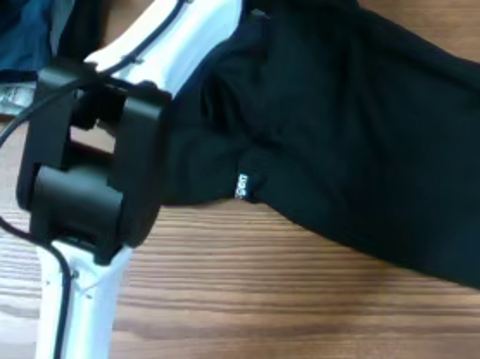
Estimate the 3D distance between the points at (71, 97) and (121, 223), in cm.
9.4
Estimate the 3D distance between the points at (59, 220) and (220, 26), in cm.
21.6
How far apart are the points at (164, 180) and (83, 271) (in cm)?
9.1
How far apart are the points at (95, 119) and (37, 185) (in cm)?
6.4
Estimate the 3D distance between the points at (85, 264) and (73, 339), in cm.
7.7
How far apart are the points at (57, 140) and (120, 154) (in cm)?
4.6
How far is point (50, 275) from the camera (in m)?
0.600
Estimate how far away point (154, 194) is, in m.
0.582
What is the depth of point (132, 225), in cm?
55.5
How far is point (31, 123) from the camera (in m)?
0.551
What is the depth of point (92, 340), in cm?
63.2
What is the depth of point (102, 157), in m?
0.575
